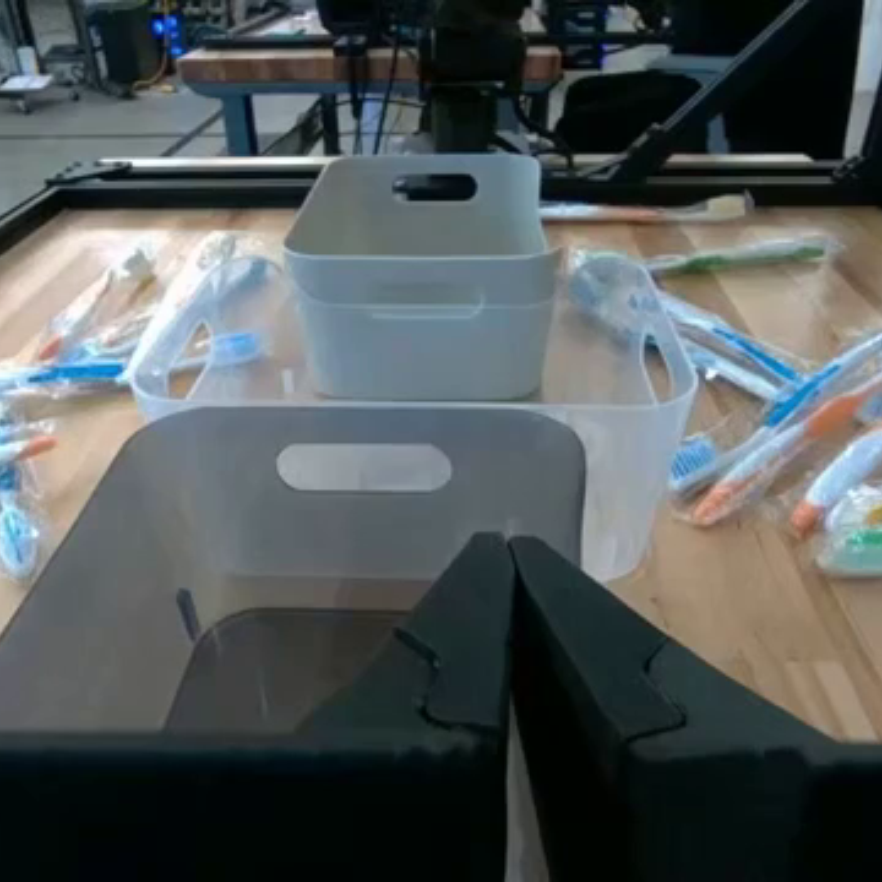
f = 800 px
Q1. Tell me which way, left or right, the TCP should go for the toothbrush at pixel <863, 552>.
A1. Right!

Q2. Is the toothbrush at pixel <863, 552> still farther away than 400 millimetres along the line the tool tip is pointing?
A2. no

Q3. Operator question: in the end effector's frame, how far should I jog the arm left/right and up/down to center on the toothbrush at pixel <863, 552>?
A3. Right: 159 millimetres; down: 91 millimetres

